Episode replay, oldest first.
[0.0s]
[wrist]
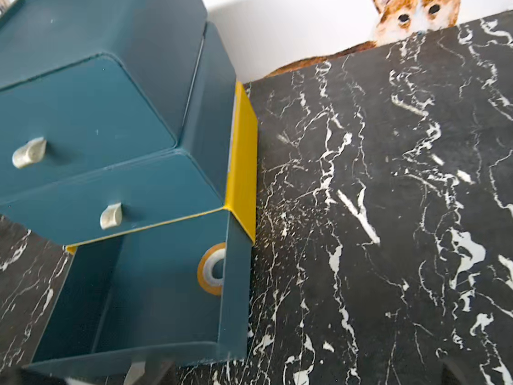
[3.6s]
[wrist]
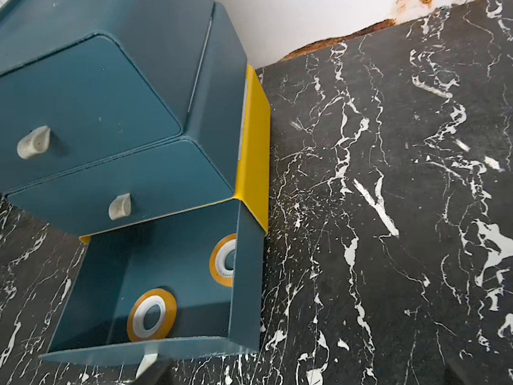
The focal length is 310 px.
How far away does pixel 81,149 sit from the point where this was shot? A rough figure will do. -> 10 inches
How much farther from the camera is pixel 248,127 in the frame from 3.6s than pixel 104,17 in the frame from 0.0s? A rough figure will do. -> 4 inches
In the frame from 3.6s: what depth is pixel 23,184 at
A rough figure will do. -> 12 inches
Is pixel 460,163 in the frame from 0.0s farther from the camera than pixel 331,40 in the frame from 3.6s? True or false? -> false
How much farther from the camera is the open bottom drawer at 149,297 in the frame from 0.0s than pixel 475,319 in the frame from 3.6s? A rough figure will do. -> 6 inches
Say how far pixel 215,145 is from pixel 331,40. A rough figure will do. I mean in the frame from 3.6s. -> 14 inches
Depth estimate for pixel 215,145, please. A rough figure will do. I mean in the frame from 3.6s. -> 11 inches
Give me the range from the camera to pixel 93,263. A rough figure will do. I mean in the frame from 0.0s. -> 15 inches
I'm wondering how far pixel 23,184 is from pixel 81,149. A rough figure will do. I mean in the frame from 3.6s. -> 3 inches
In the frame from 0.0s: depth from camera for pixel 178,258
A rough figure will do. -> 15 inches
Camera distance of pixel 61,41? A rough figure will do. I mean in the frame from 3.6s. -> 8 inches
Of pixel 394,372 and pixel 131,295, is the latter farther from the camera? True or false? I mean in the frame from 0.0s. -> true
